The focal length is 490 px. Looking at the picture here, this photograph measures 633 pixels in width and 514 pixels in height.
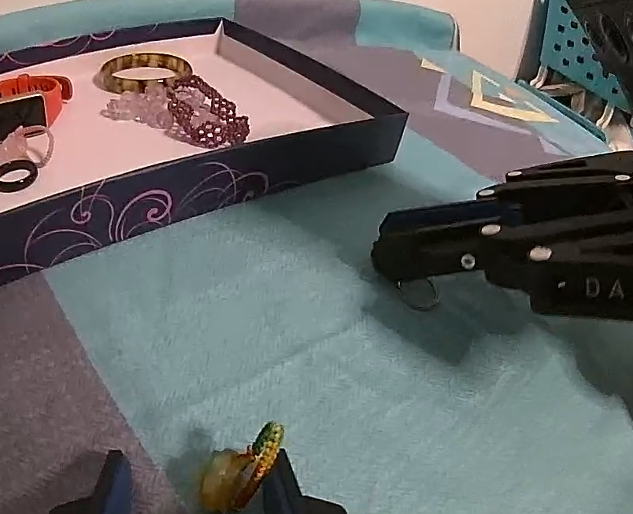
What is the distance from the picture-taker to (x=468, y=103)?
0.402 m

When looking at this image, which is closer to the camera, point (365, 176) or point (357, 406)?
point (357, 406)

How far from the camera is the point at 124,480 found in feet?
0.306

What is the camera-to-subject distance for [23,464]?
105 mm

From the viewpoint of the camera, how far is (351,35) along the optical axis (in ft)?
1.726

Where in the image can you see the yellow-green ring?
[242,473]

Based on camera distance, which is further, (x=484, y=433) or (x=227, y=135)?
(x=227, y=135)

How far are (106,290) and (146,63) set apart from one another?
0.225m

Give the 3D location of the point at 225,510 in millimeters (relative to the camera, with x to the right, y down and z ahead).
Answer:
(-20, 62, 106)

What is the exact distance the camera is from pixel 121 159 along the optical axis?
0.725 ft

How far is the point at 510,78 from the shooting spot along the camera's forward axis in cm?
86.2

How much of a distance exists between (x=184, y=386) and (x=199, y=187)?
8.6cm

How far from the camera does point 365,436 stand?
14.1cm

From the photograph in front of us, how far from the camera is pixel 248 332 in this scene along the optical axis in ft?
0.526

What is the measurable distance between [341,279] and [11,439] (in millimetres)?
132

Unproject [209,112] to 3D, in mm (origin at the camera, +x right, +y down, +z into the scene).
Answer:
(-55, -82, 256)

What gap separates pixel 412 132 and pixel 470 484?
0.242 meters

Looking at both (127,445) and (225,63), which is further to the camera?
(225,63)
